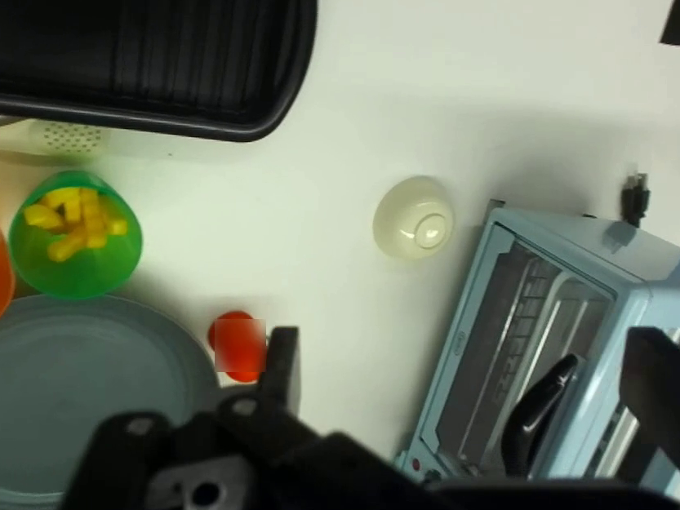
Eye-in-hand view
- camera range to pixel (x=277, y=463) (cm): 9.4
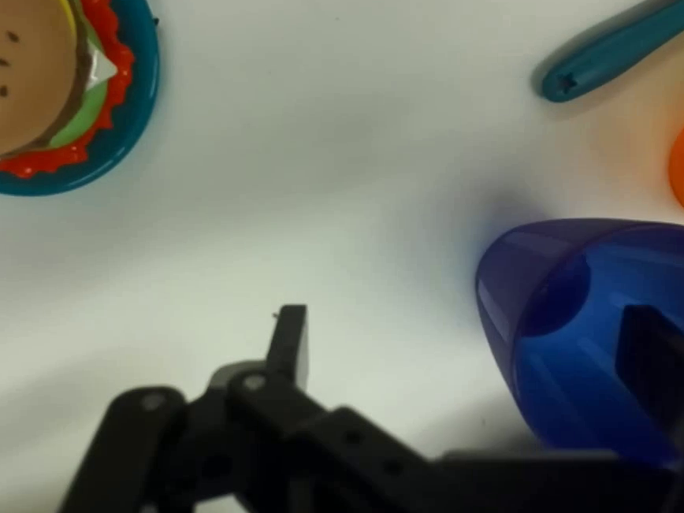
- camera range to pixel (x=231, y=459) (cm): 11.6
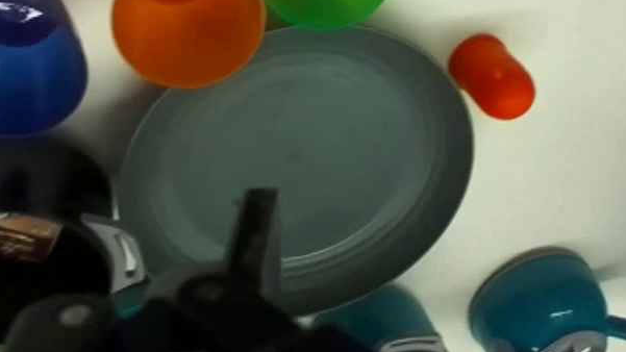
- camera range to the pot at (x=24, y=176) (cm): 44.3
